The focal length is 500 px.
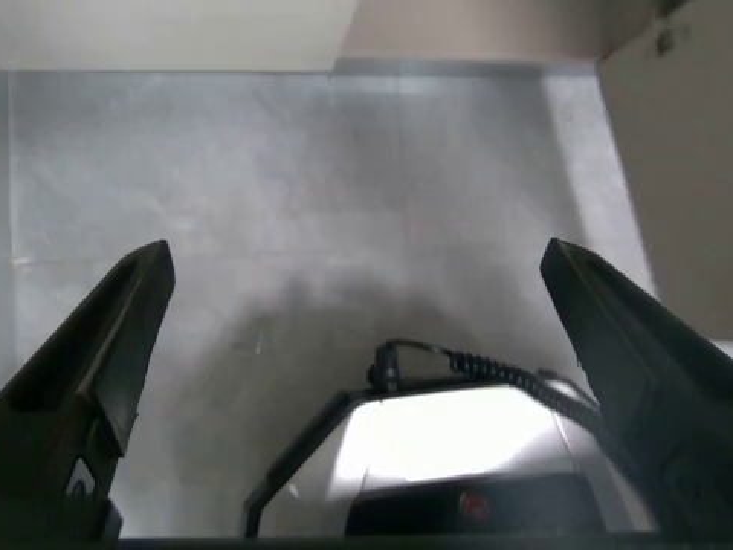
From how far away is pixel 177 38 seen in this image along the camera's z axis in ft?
1.659

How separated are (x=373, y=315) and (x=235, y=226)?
24.2 centimetres

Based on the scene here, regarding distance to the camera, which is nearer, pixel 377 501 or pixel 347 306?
pixel 377 501

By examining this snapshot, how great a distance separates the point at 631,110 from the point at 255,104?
20.44 inches

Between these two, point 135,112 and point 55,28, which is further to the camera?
point 135,112

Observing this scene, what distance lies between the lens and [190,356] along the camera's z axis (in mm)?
693

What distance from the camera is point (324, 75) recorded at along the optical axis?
2.402 feet

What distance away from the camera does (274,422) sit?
0.721 meters

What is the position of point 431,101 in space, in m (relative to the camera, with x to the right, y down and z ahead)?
(0.097, -0.265, 0.772)

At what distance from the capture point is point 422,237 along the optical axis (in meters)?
0.773

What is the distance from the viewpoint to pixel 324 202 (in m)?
0.735

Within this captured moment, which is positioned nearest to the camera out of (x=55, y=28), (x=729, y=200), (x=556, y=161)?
(x=55, y=28)

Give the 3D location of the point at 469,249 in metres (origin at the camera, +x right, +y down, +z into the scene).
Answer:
(0.158, -0.040, 0.794)

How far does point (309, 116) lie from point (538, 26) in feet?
1.079

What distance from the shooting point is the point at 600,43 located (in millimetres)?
700

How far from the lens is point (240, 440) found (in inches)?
27.97

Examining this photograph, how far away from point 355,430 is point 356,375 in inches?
9.82
